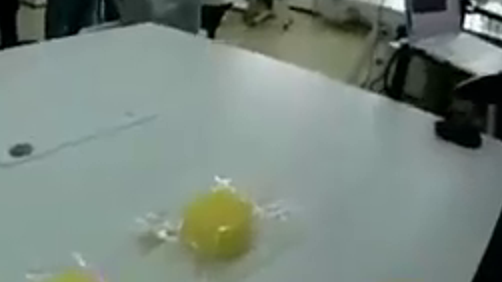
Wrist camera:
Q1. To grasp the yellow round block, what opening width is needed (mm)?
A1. Around 80 mm

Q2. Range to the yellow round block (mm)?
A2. Around 453 mm

